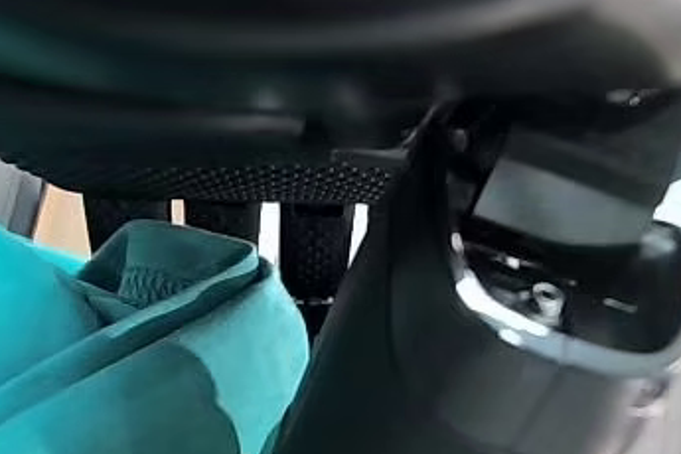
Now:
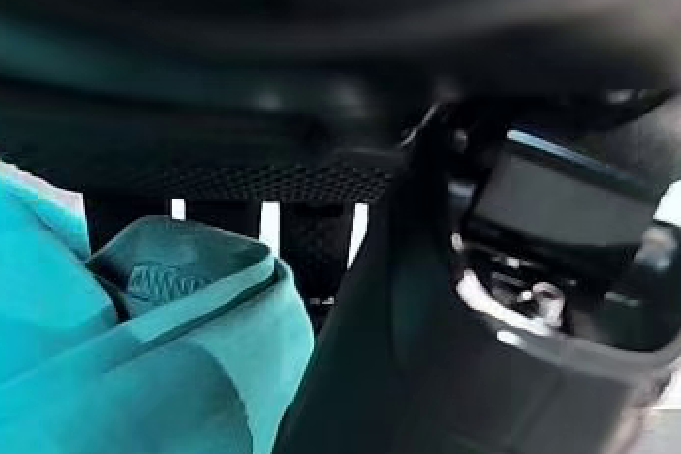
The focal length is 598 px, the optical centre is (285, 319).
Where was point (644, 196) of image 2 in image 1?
on the gripper
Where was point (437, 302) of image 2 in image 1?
on the gripper
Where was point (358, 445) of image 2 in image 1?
on the gripper
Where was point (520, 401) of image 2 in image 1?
on the gripper
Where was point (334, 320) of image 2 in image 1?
on the gripper
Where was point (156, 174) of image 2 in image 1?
on the gripper
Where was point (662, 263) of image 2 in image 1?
on the gripper
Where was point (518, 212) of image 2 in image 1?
on the gripper
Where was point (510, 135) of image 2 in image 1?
on the gripper
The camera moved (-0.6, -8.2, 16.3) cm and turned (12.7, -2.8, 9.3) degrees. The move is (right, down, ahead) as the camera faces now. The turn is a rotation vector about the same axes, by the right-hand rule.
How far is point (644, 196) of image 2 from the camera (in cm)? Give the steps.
Same point in image 1: it moves with the camera, so can't triangulate
Depth ≈ 5.5 cm
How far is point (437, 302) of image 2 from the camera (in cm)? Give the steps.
Same point in image 1: it moves with the camera, so can't triangulate
Depth ≈ 5.5 cm
